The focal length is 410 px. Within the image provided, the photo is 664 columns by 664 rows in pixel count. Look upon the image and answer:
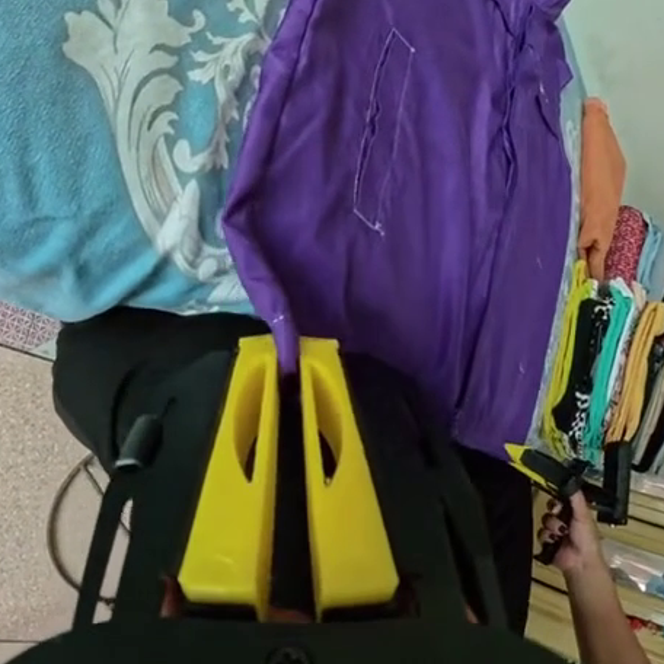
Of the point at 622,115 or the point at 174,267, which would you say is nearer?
the point at 174,267

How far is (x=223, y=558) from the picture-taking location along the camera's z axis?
2.44 inches

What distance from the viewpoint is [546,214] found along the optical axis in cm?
53.4

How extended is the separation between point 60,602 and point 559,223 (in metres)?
1.09

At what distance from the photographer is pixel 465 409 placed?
39.2 cm

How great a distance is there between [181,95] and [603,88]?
3.643ft

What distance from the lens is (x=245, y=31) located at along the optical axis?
16.8cm

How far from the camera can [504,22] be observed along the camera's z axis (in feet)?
1.32

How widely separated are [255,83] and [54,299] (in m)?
0.14

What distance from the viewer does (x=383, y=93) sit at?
0.24 meters

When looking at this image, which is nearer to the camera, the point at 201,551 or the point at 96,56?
the point at 201,551

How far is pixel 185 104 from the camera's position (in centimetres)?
15.2

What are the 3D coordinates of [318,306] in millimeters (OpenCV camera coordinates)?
(-6, -12, 195)

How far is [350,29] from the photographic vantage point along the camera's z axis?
0.703ft

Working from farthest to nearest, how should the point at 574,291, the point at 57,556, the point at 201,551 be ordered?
the point at 574,291 > the point at 57,556 > the point at 201,551

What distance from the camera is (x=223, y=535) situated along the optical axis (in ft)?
0.22

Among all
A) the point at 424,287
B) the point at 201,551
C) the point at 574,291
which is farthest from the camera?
the point at 574,291

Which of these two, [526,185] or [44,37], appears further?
[526,185]

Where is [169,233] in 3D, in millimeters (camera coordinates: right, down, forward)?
(-65, -41, 155)

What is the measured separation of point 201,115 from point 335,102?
82mm

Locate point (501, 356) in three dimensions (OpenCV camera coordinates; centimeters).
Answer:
(18.8, 2.4, 43.6)

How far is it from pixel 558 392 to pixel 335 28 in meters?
0.71

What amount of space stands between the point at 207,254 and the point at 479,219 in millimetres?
266
